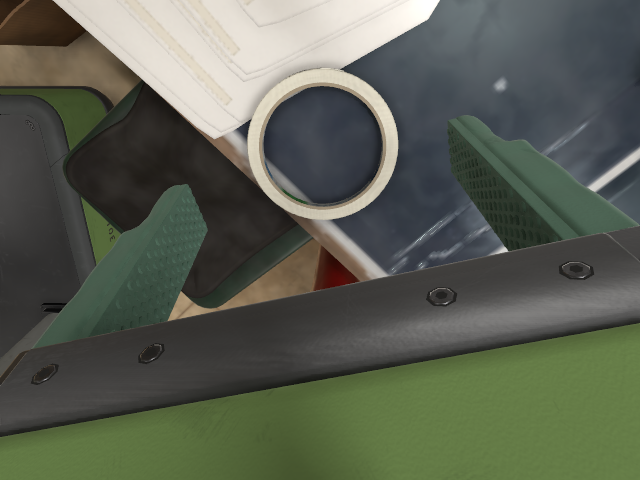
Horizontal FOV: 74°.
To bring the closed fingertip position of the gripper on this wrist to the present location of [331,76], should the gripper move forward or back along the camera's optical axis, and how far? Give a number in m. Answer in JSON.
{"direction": "forward", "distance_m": 0.067}

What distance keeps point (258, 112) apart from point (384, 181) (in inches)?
3.55

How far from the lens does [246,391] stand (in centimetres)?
6.4

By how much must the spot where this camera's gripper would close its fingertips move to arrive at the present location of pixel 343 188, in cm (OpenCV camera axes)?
(1.6, -0.8, 10.1)

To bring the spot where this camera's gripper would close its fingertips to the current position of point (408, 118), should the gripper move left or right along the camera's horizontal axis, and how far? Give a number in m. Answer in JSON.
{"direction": "right", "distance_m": 0.055}

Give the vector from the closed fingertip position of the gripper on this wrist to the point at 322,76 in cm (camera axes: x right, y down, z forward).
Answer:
(0.2, -6.9, 6.7)

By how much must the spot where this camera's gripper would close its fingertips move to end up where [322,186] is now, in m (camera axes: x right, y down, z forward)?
(0.002, -0.009, 0.101)

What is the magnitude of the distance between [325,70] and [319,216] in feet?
0.30

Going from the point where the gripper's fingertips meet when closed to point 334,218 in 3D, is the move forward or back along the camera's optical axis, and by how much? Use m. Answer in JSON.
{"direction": "forward", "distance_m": 0.104}

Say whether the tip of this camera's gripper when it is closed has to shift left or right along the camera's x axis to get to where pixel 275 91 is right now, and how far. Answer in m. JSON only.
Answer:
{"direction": "left", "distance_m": 0.026}

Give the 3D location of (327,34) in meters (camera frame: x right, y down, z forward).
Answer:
(0.004, -0.119, 0.246)

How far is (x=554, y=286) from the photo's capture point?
0.211ft

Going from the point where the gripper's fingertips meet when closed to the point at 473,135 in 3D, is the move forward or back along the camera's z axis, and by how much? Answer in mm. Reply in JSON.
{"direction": "back", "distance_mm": 33}

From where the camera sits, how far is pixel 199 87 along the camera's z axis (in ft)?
0.85

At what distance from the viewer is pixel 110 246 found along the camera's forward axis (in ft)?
2.96

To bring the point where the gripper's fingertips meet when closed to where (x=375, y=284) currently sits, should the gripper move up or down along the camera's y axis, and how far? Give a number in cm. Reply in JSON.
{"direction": "down", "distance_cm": 3.4}

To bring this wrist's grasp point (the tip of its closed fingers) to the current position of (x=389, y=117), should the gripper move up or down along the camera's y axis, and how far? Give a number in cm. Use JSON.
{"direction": "up", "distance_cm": 4.8}

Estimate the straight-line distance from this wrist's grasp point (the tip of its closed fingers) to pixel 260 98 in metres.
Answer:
0.10

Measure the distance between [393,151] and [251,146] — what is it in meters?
0.09

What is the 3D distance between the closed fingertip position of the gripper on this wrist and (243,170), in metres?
0.11
